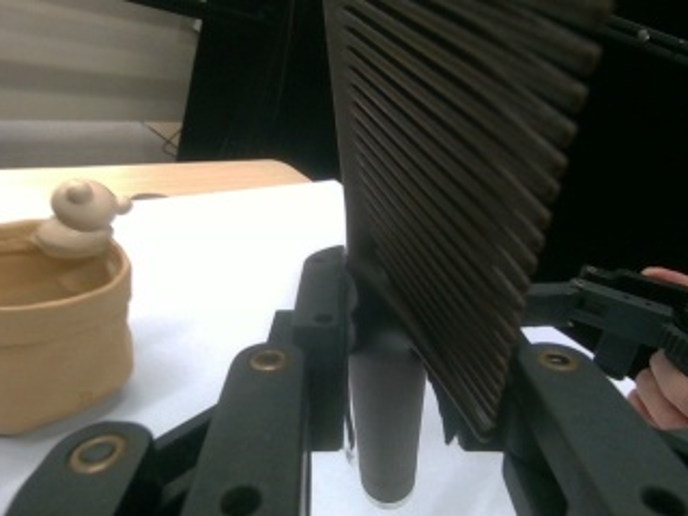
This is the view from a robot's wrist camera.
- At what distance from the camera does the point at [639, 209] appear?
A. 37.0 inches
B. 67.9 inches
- A. 37.0 inches
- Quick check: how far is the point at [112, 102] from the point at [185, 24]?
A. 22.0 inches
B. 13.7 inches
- B. 13.7 inches
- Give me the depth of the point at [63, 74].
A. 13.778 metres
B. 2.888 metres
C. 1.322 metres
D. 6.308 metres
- C. 1.322 metres
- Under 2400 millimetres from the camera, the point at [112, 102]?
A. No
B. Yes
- B. Yes
